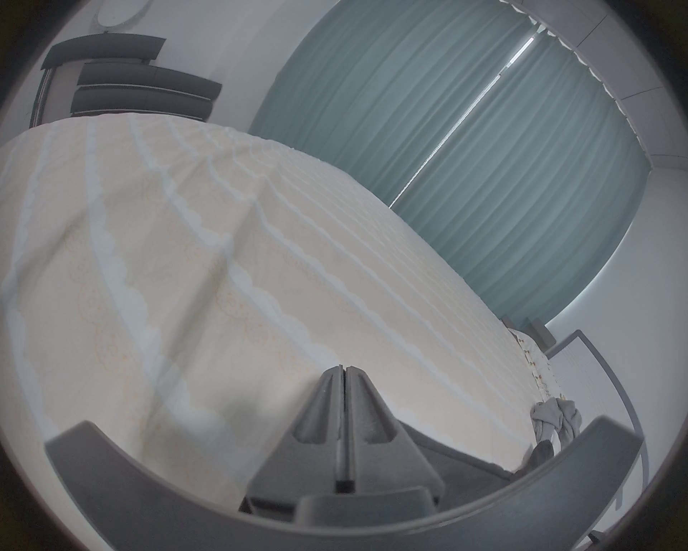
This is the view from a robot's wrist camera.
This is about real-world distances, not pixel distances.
What distance separates the point at 199,141 from the point at 306,339?
35.9 cm
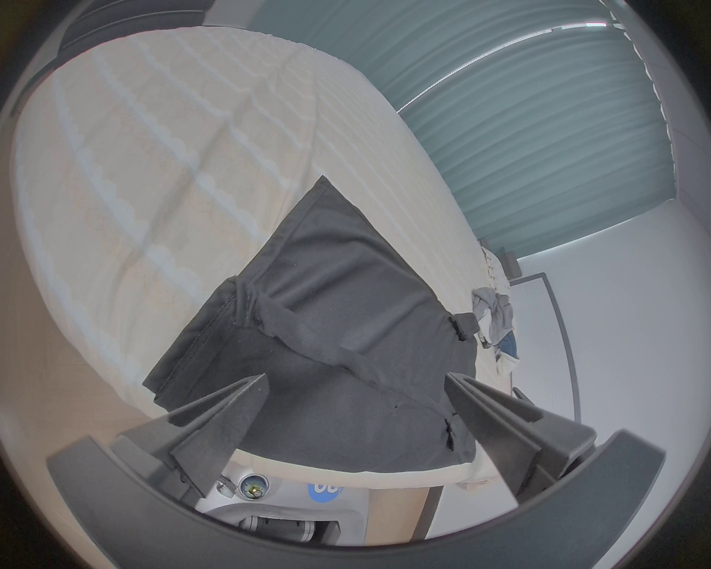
What distance separates the point at 222,225 from the point at 185,213?
3.3 cm
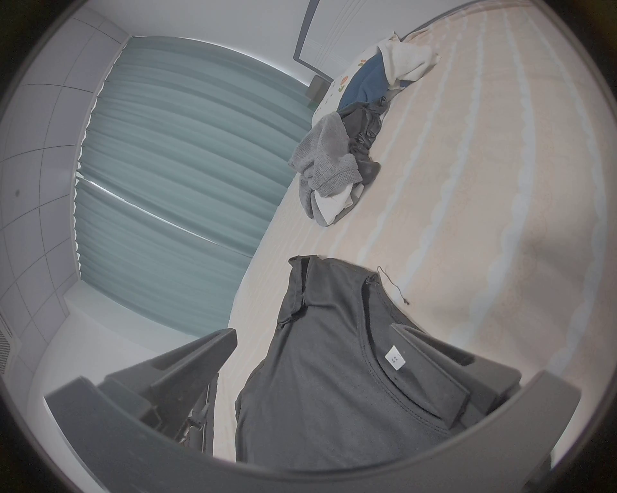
What distance separates the point at 417,227 from the point at 280,347?
31.4 cm
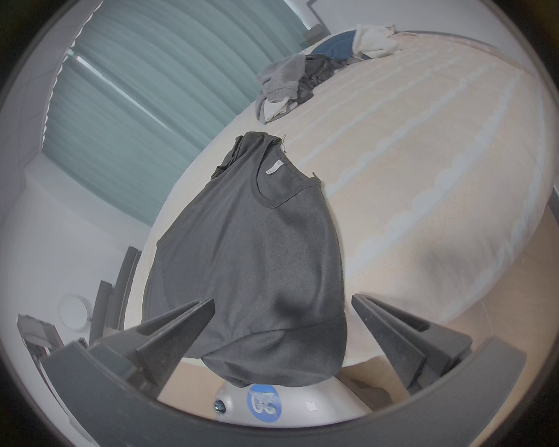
What distance separates the point at 345,127 from the point at 225,335?
30.7 cm
